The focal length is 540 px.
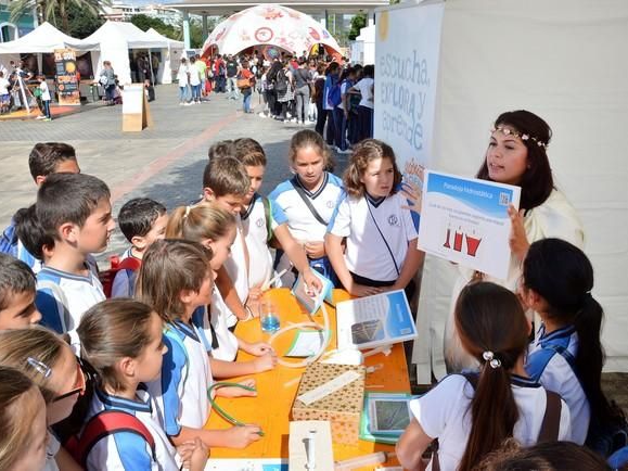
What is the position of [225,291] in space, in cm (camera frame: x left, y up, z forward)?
(45, -28, 269)

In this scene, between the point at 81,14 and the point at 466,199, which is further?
the point at 81,14

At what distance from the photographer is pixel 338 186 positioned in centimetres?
337

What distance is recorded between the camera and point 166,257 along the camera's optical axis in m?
1.97

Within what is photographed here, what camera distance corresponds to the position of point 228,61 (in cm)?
2495

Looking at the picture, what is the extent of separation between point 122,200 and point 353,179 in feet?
18.3

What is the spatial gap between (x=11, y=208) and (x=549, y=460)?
8.16 m

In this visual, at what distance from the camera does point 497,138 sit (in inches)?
92.6

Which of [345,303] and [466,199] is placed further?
[345,303]

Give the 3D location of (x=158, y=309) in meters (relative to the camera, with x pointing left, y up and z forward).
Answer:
(0.57, -0.27, 1.96)

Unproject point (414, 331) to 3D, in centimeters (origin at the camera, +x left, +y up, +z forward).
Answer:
(-43, -41, 229)

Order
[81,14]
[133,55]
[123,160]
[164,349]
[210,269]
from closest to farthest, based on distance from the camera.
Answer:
1. [164,349]
2. [210,269]
3. [123,160]
4. [133,55]
5. [81,14]

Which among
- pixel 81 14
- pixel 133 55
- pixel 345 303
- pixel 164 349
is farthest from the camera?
pixel 81 14

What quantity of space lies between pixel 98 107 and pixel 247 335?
2015 cm

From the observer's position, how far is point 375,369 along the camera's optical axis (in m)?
2.24

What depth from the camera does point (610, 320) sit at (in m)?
3.75

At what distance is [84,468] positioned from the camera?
5.02 ft

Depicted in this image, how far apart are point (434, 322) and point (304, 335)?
4.04 feet

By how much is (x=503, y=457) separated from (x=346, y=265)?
6.81ft

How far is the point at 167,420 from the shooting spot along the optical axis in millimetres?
1816

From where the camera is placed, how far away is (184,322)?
2.02 metres

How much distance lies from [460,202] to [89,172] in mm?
8782

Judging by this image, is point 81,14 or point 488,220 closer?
point 488,220
